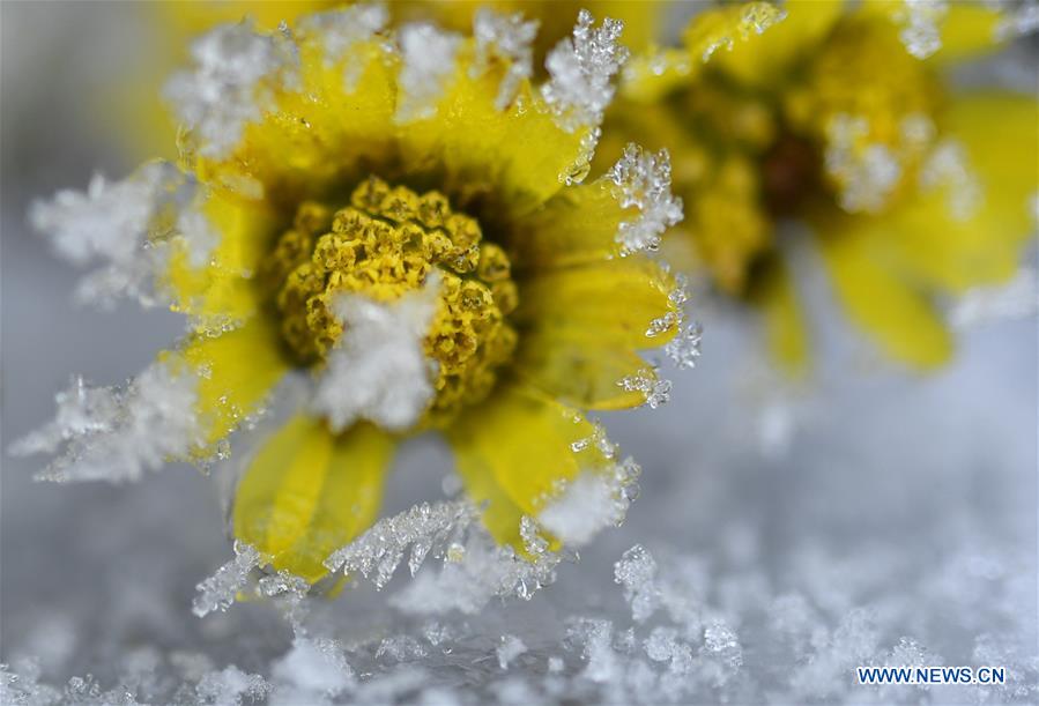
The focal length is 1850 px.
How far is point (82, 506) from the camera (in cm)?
8.5
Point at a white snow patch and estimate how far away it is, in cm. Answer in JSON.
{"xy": [379, 362], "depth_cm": 6.4}
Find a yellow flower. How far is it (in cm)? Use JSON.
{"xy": [384, 269], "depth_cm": 7.0}
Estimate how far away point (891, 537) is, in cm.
8.5
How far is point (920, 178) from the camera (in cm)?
8.8
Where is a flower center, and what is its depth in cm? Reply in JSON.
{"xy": [391, 272], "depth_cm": 7.0}
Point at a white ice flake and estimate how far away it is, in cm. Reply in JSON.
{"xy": [119, 428], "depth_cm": 6.6}
